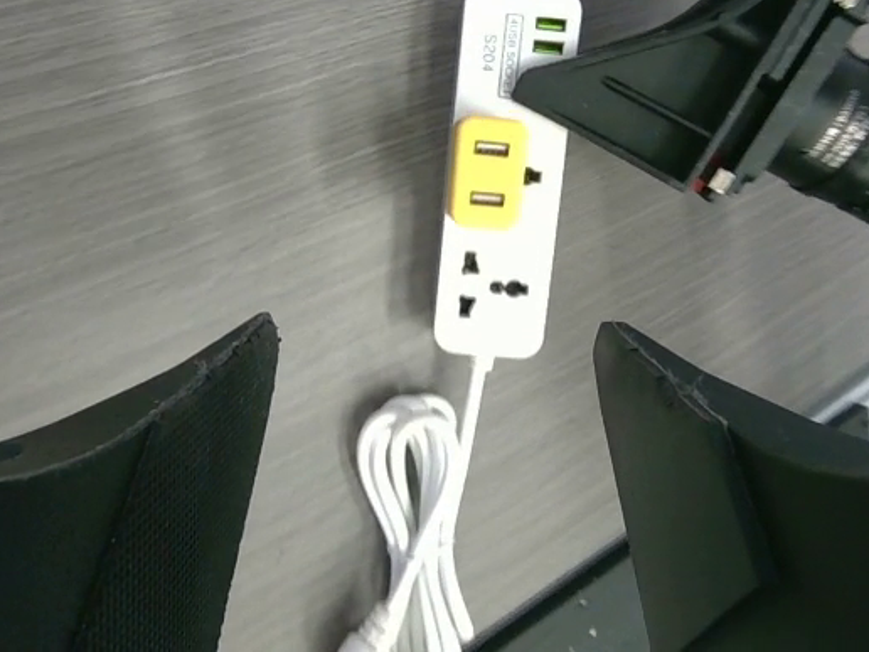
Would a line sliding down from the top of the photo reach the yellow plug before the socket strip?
no
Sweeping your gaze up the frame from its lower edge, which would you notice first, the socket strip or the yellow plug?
the yellow plug
